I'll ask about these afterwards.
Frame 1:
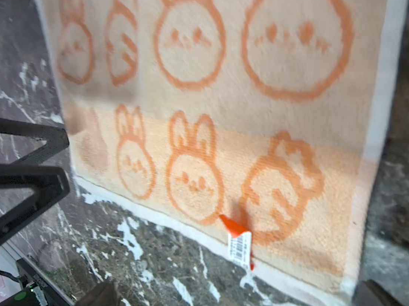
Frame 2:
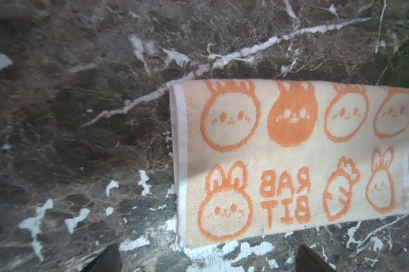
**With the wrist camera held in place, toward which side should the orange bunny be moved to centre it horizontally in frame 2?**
Left.

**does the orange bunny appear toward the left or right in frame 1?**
Right.

